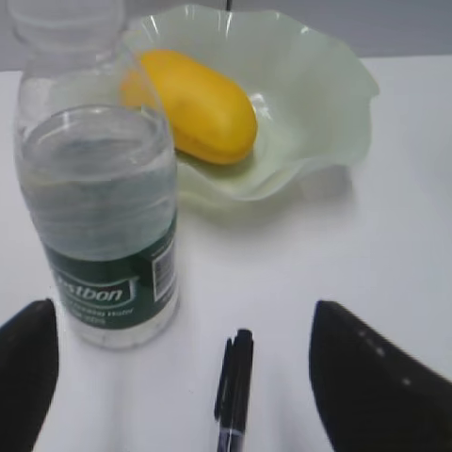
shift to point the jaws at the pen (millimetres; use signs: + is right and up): 22, -82
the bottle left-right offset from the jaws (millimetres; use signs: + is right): -30
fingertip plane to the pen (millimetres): 62
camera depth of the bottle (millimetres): 169
